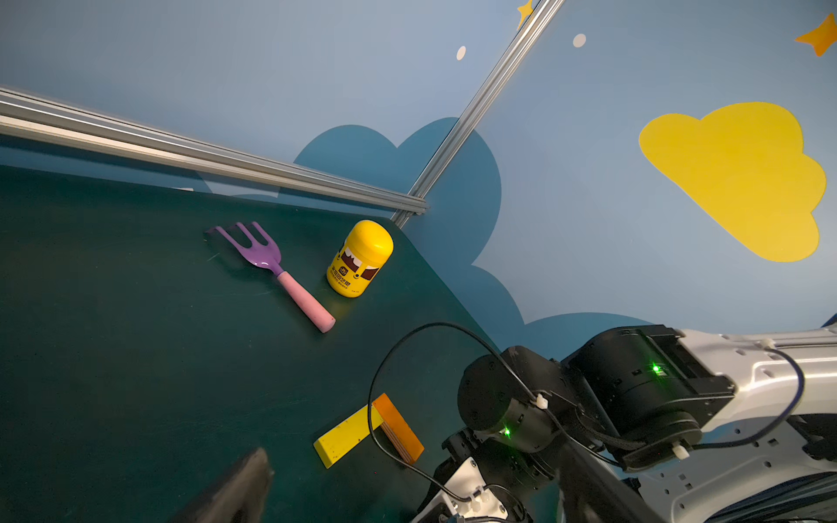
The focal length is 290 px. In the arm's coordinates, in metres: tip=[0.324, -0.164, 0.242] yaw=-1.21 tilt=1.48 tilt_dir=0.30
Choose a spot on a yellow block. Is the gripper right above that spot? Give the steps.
Yellow block: at (348, 436)
Going straight down, the gripper lands: below the picture
Offset right in the picture ≈ 0.069 m
Offset up in the picture ≈ 0.128 m
Picture right, in the arm's axes = (cos(yaw), sin(yaw)) = (cos(-1.21), sin(-1.21)) = (0.353, -0.936)
Picture up, in the arm's axes = (-sin(yaw), cos(yaw)) = (0.936, 0.353)
Move = offset right * picture right + offset up * picture up = 0.069 * (0.353, -0.936) + 0.128 * (0.936, 0.353) = (0.144, -0.019) m
New position = tip + move = (0.324, -0.164) + (0.144, -0.019) = (0.468, -0.183) m
Distance to move = sqrt(0.144^2 + (-0.019)^2) = 0.145 m
Lined up (within 0.02 m)? 0.145 >= 0.02, so no
